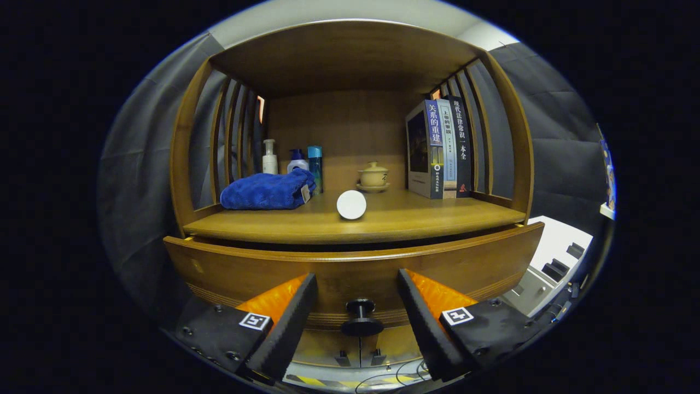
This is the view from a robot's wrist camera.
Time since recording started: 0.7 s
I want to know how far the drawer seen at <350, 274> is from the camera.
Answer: 5.6 inches.
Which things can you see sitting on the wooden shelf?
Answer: Blue cloth, bottles, lidded pot, books, white round object
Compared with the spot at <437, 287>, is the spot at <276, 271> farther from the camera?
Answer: Yes.
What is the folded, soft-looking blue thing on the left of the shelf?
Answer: A folded cloth, like a towel
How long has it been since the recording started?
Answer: 0.7 s
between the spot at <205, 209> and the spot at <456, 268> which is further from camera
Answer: The spot at <205, 209>.
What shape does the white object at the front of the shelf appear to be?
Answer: Round
